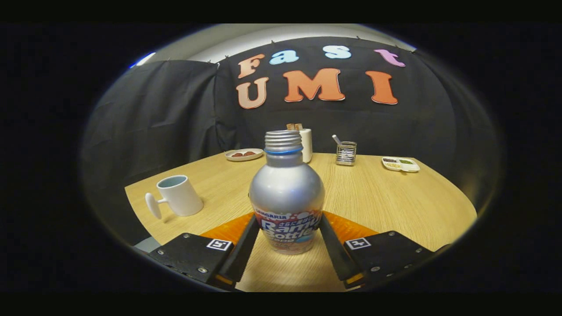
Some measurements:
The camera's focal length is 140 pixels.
(1) Check which of the white ceramic cup at (178, 195) and the point at (379, 184) is farther from the camera.
Solution: the point at (379, 184)
(2) Camera distance of the point at (233, 206) (cm)? No need to be exact. Say it as you would aloud.
Solution: thirty-two centimetres
(3) From where this photo was taken, how far away is the point at (218, 112) (cm)? No need to be exact. Say it as you would aloud.
Solution: one hundred two centimetres
(4) camera to the point at (373, 91) distance pls
Report lengths in cm. No need to be exact. Say it as you would aloud.
Solution: sixty-one centimetres
(5) What is the direct line distance between the point at (233, 206) and the white ceramic cup at (178, 195) (cm)? No need to be exact. Say it as you would aloud.
Solution: fourteen centimetres
